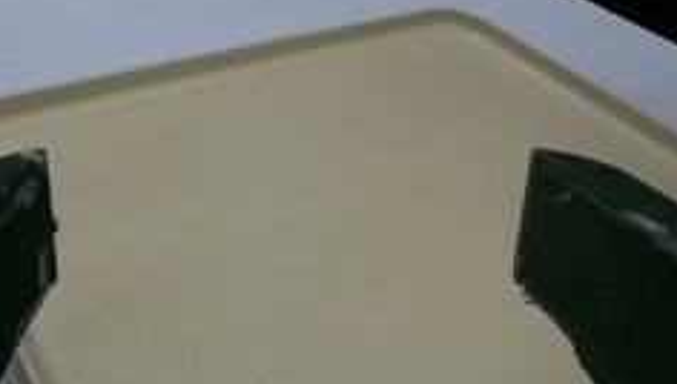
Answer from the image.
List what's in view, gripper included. Beige tray, two dark gripper fingers, pale surface
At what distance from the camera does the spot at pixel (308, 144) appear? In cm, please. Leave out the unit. 33.9
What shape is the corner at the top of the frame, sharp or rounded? It's rounded, with a raised rim running along both edges.
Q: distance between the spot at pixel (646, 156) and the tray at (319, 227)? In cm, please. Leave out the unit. 21.4
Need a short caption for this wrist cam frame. Open gripper over an empty beige tray
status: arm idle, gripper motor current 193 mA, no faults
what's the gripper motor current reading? 193 mA
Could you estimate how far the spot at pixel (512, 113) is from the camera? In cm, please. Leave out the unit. 40.9
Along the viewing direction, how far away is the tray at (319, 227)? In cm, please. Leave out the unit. 29.6
